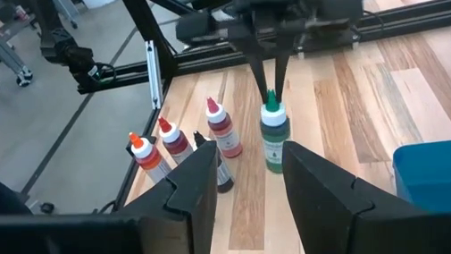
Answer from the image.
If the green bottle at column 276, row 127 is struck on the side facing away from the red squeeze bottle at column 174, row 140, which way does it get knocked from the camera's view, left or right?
left
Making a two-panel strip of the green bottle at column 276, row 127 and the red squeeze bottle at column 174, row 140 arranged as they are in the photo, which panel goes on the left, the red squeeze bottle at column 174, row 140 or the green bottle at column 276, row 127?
the red squeeze bottle
